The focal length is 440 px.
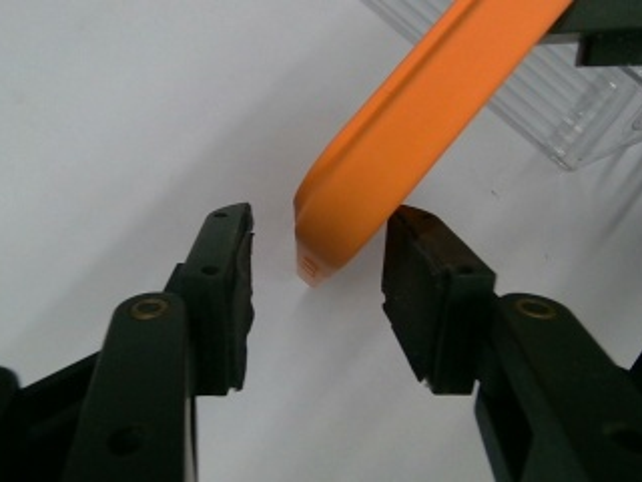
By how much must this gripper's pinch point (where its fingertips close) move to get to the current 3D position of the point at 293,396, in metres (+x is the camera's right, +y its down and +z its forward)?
(-0.016, 0.074, 0.111)

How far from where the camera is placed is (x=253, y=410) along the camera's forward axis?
0.22m

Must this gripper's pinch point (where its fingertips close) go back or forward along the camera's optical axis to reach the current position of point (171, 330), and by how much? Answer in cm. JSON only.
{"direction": "back", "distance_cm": 4.1}

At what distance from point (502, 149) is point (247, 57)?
0.16m

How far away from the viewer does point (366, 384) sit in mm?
231

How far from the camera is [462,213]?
259 mm

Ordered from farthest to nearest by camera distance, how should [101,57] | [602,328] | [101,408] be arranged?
[602,328], [101,57], [101,408]

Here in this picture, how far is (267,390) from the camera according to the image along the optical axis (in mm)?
222

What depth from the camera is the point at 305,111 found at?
0.833 feet

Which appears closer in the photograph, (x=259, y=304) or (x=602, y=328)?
(x=259, y=304)

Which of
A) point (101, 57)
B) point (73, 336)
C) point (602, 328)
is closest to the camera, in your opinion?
point (73, 336)

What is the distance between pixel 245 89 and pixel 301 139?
4.4 centimetres

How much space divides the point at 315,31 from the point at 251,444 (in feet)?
0.78

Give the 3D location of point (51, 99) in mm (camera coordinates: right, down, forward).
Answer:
(-150, -79, 230)

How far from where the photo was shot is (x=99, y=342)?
0.21m

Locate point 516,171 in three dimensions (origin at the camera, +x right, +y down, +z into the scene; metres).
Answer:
(0.117, -0.042, 0.269)

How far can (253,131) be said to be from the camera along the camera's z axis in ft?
0.81

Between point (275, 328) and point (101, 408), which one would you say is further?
point (275, 328)

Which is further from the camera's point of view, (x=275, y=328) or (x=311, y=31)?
(x=311, y=31)

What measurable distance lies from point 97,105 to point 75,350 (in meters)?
0.13

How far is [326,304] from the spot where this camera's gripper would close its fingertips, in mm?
126

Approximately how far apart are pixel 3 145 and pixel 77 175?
43 mm

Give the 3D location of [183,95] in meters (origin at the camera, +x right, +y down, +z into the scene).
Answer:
(-0.079, -0.083, 0.243)

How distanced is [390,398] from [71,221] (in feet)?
0.63

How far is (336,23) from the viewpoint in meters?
0.27

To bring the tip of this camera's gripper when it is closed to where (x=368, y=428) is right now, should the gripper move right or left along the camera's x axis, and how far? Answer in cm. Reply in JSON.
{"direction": "right", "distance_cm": 2.2}

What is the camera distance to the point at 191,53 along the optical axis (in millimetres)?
249
